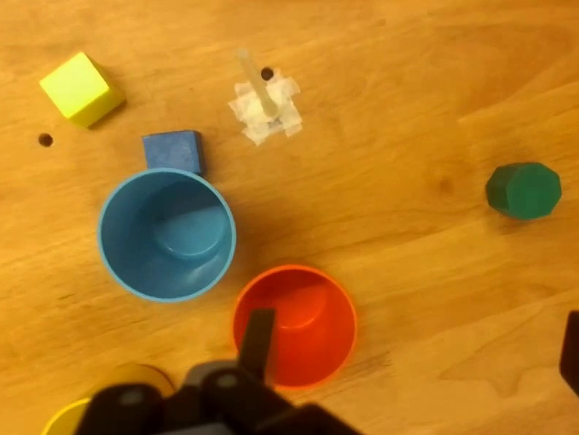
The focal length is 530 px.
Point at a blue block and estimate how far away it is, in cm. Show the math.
Location: (174, 147)
Edge pixels: (146, 158), (201, 152)
Size in pixels = sqrt((201 - 146)^2 + (158 - 152)^2) = 55 px
Real size ≈ 3.7 cm
Distance = focal length * real size / size in pixels = 530 * 3.7 / 55 = 35.7 cm
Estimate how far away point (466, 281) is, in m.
0.411
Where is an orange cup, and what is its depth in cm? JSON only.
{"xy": [294, 290], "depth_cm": 39.8}
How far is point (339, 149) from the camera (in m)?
0.386
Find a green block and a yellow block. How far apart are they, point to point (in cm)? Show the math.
Green block: pixel (524, 185), depth ≈ 36.2 cm
Yellow block: pixel (84, 95), depth ≈ 33.9 cm
Offset across the image ≈ 29.3 cm
Depth offset = 36.2 - 33.9 = 2.3 cm
Total distance = sqrt(offset across the image^2 + depth offset^2) = sqrt(29.3^2 + 2.3^2) = 29.4 cm
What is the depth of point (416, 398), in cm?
42.6
